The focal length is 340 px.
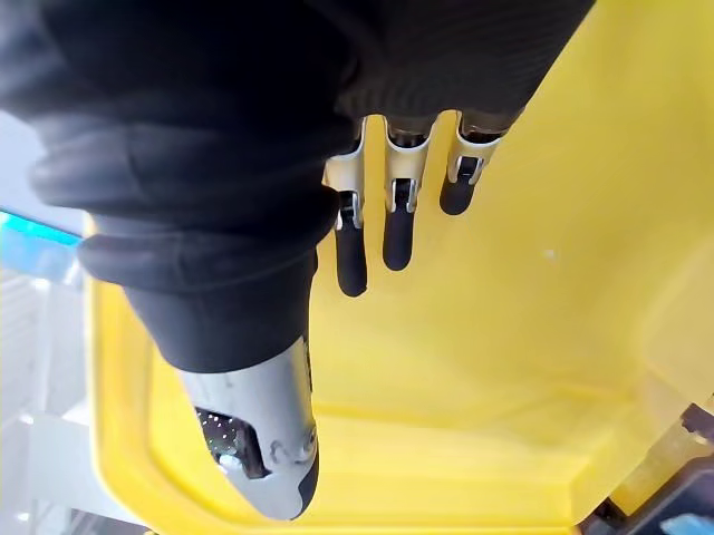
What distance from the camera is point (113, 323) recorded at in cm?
12.9

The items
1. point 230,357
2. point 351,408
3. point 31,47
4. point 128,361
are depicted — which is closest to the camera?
point 31,47

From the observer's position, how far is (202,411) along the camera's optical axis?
0.221ft

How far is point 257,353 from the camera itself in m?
0.06

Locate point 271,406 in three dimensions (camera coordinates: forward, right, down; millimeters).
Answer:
(70, -16, 26)

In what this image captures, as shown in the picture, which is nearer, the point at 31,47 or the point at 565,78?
the point at 31,47

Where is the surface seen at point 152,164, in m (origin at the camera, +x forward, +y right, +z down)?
(0.045, -0.026, -0.015)

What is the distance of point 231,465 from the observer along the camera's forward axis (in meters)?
0.07

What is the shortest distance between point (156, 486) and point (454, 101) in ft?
0.65

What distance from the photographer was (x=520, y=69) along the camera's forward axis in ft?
0.21

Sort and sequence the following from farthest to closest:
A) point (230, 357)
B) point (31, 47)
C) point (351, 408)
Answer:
1. point (351, 408)
2. point (230, 357)
3. point (31, 47)

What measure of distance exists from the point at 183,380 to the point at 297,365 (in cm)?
2.2

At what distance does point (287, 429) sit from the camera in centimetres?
7.5

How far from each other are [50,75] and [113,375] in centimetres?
13.4

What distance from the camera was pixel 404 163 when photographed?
4.99 inches

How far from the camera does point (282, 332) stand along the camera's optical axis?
0.213 feet

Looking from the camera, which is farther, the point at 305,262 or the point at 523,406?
the point at 523,406

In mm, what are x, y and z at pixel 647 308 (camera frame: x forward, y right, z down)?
(204, 183, 18)

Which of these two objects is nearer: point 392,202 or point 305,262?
point 305,262

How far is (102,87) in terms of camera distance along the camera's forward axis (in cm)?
3.9

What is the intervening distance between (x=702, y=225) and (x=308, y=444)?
0.24 m
